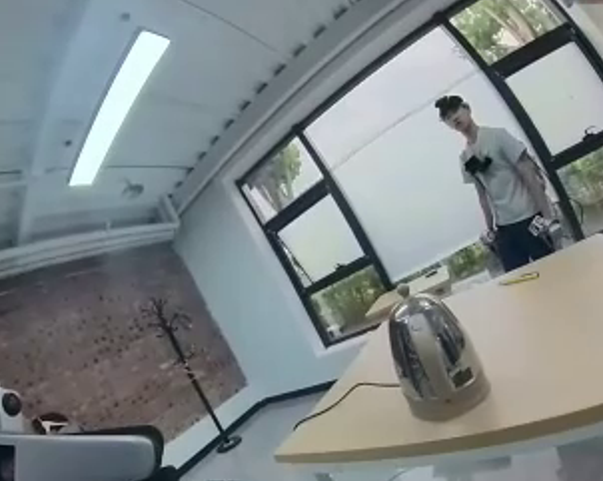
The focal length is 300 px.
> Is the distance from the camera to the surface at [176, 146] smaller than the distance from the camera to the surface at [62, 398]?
no
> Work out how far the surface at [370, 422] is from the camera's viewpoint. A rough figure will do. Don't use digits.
fifty-six centimetres
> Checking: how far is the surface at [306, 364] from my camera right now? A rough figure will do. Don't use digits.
three hundred fourteen centimetres
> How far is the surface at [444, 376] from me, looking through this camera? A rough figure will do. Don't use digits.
forty-four centimetres
